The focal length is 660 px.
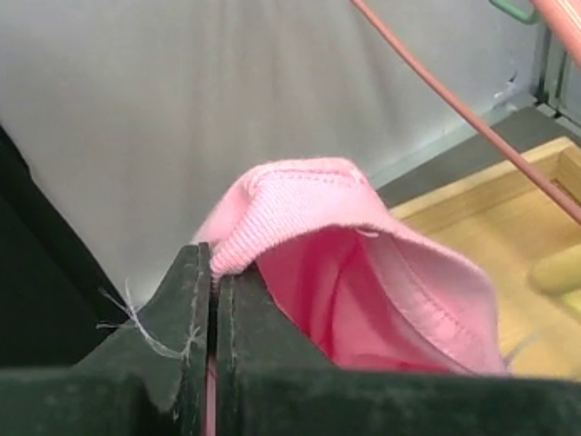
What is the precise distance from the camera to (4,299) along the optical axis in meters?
0.329

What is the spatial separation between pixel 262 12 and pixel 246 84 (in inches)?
2.82

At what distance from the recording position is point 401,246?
0.147 meters

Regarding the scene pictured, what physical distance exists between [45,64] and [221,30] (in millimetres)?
153

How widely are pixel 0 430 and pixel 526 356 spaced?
61.8 cm

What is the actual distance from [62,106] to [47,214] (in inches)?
5.51

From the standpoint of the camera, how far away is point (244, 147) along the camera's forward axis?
0.659 m

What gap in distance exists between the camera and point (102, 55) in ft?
1.696

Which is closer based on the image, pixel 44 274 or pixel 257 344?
pixel 257 344

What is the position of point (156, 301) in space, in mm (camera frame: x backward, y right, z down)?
(-106, -22, 14)

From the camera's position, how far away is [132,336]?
3.61 inches

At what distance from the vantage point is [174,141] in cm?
61.0

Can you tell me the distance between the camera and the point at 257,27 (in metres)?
0.576

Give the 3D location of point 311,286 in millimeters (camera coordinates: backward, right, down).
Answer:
(-164, 5, 17)

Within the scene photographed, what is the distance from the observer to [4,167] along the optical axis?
0.396 metres

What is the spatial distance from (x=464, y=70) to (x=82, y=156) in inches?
17.29

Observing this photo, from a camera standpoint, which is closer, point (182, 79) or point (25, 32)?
point (25, 32)

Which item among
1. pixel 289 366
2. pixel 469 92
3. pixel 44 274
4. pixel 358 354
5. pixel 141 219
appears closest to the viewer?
pixel 289 366

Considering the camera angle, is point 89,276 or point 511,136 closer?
point 89,276

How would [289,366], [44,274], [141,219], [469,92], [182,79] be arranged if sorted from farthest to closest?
1. [469,92]
2. [141,219]
3. [182,79]
4. [44,274]
5. [289,366]

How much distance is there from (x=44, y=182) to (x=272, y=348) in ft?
1.723

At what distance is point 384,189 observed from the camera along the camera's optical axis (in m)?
0.766

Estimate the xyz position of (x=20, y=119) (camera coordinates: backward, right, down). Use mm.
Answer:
(-515, -222, -81)
